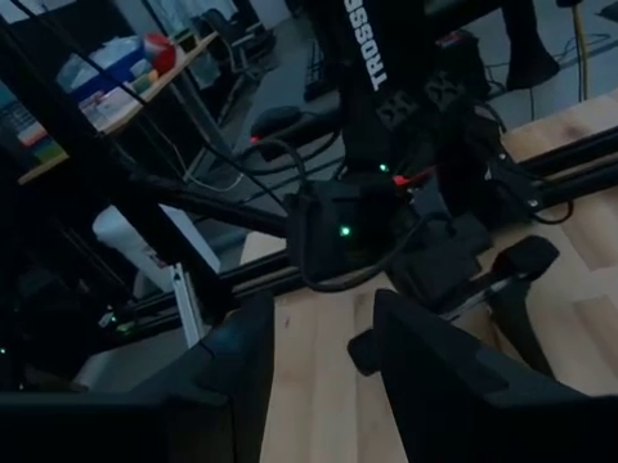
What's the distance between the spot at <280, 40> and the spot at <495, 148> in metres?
4.865 m
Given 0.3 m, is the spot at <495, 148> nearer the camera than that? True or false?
False
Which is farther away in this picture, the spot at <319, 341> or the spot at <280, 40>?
The spot at <280, 40>
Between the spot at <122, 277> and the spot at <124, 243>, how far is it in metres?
0.509 m
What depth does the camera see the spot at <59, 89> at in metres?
0.427 m
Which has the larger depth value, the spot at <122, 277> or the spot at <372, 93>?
The spot at <122, 277>
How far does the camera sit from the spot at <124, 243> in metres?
2.055 m
